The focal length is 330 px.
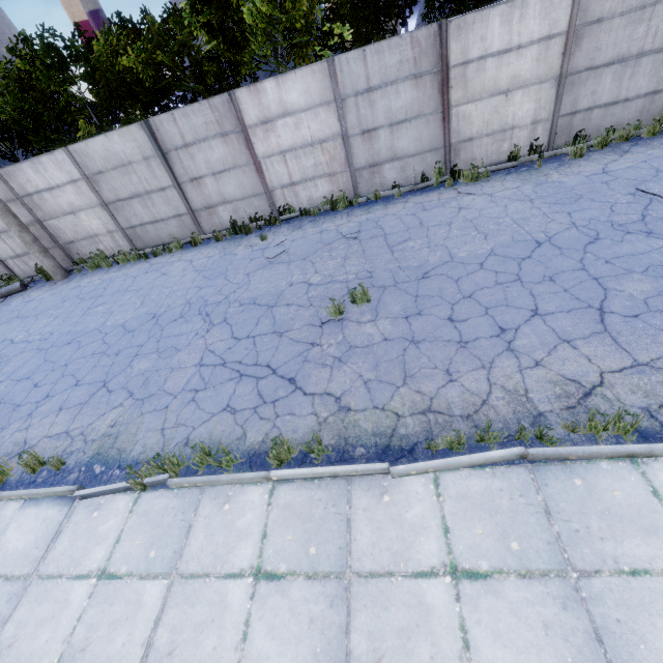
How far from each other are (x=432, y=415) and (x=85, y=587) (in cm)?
462

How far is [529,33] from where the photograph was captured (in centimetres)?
809

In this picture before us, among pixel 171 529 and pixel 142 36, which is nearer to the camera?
pixel 171 529

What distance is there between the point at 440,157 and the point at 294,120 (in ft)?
14.9

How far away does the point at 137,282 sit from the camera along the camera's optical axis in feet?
34.5

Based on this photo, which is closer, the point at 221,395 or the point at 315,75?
the point at 221,395

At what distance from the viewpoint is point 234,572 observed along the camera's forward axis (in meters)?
3.58

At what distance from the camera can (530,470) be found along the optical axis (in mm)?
3586

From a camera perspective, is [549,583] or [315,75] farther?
[315,75]

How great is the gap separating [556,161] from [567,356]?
7.69 meters

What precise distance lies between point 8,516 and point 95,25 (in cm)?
10575

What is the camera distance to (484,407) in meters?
4.28

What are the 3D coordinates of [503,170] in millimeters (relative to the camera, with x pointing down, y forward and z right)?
(-4745, 9766, 5081)

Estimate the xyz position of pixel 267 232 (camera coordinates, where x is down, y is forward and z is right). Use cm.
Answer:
(-325, 1088, -209)

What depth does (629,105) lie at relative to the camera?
29.6 feet

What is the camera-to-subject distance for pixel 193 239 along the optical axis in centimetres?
1146

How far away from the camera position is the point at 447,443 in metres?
3.96

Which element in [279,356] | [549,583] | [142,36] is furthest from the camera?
[142,36]

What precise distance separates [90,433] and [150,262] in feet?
24.4

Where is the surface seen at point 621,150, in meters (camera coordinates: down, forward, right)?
(-4.79, 8.78, 7.67)

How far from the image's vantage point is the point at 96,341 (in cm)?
827

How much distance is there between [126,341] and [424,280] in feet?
22.9

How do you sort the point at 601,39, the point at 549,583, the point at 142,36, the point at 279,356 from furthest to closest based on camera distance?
the point at 142,36 → the point at 601,39 → the point at 279,356 → the point at 549,583
